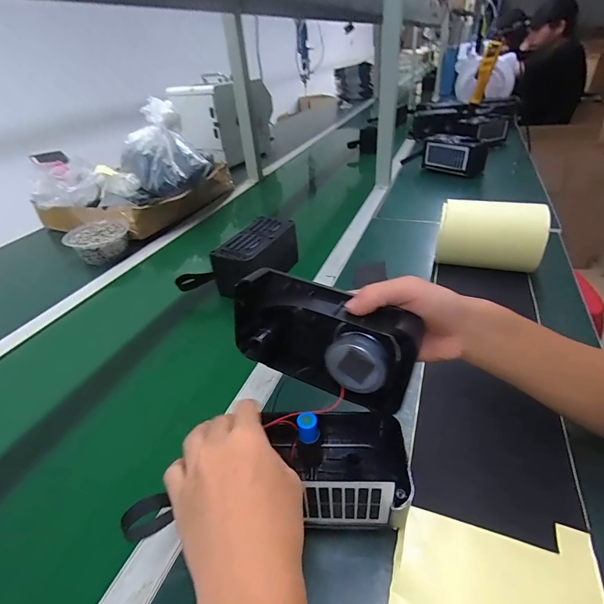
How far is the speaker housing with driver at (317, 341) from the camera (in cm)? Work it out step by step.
Endpoints: (233, 309), (413, 369)
Actual span ≈ 18.1 cm
Apparent span = √((413 − 233)² + (369 − 309)²) = 190 px
Focal length ≈ 350 px
Distance from the camera = focal length × actual span ÷ apparent span = 350 × 18.1 ÷ 190 = 33.3 cm
